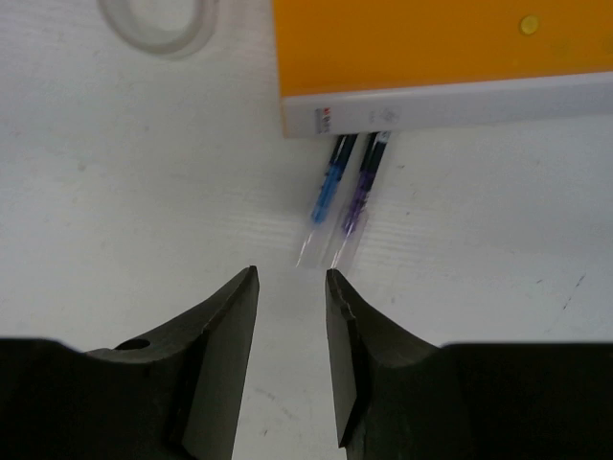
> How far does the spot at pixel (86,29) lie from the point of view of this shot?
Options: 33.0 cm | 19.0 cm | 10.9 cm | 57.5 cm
19.0 cm
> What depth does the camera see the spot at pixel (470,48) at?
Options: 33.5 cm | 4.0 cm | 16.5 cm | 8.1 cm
16.5 cm
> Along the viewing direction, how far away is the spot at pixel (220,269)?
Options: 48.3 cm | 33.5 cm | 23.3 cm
23.3 cm
